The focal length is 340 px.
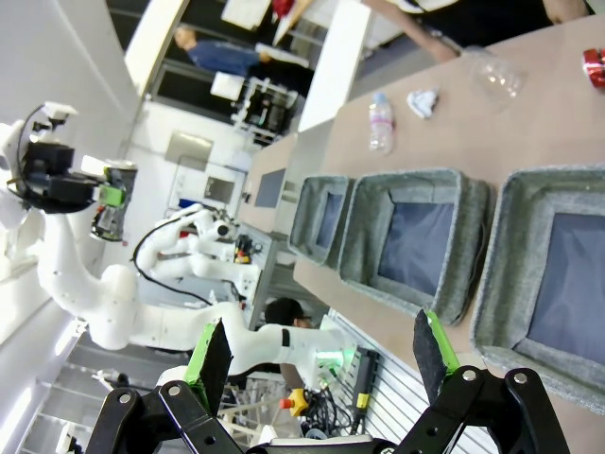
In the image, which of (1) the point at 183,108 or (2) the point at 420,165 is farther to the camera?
(1) the point at 183,108

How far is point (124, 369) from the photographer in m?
3.878

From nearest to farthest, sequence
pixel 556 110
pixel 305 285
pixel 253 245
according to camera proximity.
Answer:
pixel 556 110 → pixel 305 285 → pixel 253 245

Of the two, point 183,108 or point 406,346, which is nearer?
point 406,346

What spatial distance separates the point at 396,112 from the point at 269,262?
1.391 meters

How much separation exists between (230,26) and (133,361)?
5.849 m

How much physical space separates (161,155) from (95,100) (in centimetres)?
252.0

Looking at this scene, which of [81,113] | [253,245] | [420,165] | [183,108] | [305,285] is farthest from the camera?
[183,108]

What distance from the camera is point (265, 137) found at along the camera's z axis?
5920 mm

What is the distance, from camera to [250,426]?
7.386 feet

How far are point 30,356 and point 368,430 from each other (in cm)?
352.3

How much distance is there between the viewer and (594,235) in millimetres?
294

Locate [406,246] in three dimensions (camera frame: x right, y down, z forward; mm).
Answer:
(198, 18, 637)

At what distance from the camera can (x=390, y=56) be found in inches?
105.06

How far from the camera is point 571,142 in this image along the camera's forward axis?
344 mm

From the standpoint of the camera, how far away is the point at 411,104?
2.154 feet

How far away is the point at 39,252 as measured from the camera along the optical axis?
2.704m

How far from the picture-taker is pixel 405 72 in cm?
240.1

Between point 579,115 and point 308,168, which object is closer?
point 579,115

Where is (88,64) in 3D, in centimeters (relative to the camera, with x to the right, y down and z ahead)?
(-212.0, -171.0, 269.0)

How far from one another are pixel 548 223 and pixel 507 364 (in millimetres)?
184

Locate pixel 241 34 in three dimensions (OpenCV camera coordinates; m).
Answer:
(-1.110, -3.743, 5.621)

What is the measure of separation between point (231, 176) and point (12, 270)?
459.5cm
